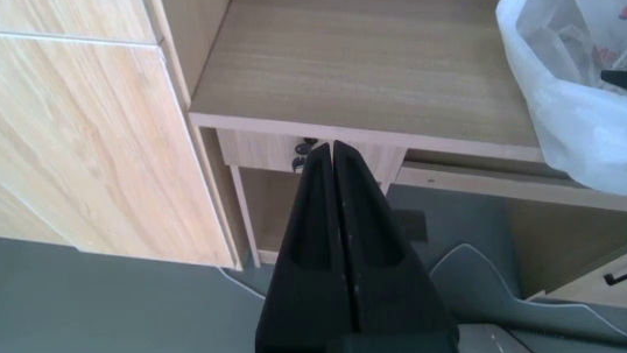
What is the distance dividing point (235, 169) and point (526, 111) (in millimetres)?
487

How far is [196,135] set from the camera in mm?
618

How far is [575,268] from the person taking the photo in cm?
96.0

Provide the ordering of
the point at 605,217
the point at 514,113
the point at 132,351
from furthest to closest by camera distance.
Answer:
the point at 132,351
the point at 605,217
the point at 514,113

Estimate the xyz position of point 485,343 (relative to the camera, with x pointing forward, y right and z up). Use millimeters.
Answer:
(1087, 470, -458)

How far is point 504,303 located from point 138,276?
1085 millimetres

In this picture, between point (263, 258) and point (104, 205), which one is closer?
point (104, 205)

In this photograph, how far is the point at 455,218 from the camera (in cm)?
130.4

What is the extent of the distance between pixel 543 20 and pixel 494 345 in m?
0.850

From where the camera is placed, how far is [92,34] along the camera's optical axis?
17.52 inches

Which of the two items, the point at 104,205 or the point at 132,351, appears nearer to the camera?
the point at 104,205

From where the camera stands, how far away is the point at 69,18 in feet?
1.404

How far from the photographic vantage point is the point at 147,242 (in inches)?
38.08

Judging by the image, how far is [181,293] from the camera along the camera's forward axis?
1.109 meters

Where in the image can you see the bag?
[585, 84]

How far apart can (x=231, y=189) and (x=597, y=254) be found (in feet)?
2.720

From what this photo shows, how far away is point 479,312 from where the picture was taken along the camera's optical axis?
44.77 inches

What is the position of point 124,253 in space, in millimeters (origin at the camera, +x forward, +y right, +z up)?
(1043, -529, -214)
